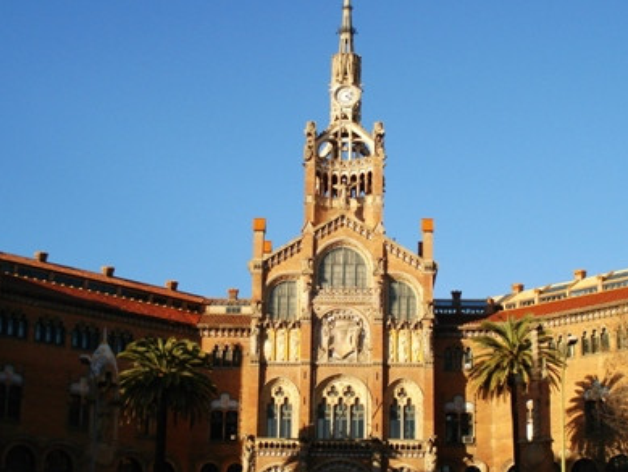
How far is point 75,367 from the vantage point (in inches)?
2747

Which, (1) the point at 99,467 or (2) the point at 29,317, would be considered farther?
(2) the point at 29,317

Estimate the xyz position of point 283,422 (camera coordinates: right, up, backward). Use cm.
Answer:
(-188, -1146, -7198)

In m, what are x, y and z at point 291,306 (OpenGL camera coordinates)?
(-1.43, -4.46, -74.41)

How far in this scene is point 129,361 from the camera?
233ft

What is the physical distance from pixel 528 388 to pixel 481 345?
77.7 ft

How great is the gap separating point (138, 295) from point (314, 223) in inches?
507

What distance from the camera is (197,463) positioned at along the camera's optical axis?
7353cm

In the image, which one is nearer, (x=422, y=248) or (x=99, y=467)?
(x=99, y=467)

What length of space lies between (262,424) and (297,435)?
2281 mm

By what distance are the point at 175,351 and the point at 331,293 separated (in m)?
13.2

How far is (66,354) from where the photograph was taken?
2743 inches

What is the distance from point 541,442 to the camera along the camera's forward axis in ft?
141

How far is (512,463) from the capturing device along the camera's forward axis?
70492mm

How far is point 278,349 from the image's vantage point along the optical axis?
241ft

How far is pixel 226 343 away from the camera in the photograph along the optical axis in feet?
250

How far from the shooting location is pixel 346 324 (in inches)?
2902

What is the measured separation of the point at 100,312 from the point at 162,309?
603 cm

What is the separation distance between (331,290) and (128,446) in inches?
624

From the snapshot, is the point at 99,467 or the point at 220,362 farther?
the point at 220,362

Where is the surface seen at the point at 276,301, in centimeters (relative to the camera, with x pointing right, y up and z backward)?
(-236, -416, -7456)
